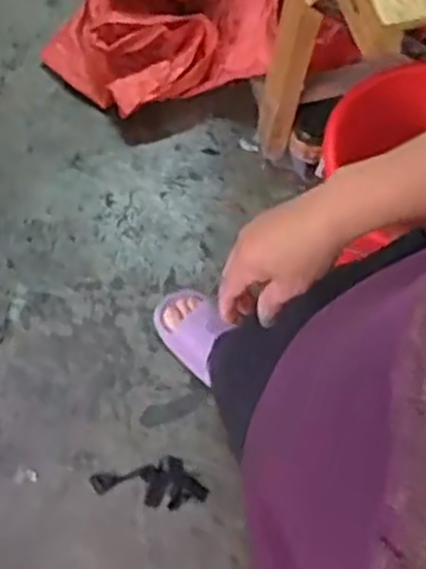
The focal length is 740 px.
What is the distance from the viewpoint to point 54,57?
154.5 cm

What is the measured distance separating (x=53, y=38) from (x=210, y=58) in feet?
1.206

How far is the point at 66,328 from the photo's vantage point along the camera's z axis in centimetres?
141.5

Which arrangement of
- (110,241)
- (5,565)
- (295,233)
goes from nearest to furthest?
1. (295,233)
2. (5,565)
3. (110,241)

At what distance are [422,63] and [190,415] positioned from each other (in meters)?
0.719

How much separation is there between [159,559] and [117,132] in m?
0.802

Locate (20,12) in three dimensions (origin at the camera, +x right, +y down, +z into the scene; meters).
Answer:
(-0.445, -0.626, 1.619)

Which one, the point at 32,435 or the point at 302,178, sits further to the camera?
the point at 302,178

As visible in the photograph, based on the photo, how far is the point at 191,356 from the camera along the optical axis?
137.5 centimetres

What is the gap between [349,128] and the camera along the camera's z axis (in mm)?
1278

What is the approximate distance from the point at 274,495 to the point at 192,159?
1.189 meters

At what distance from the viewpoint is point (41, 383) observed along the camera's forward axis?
4.538 ft

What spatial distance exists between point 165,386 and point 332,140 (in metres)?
0.530

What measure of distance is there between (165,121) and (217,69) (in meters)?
0.158

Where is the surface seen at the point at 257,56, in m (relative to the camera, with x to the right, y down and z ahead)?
(0.089, -0.447, 1.431)

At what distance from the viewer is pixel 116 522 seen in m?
1.345

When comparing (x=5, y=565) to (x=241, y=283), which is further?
(x=5, y=565)

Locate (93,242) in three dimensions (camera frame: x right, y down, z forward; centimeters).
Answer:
(-24.0, -8.5, 148.5)

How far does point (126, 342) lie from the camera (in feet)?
4.656

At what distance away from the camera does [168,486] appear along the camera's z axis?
1.359 metres

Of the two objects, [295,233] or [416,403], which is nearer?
[416,403]

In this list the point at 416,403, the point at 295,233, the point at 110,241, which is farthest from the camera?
the point at 110,241

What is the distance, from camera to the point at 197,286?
148.2 centimetres
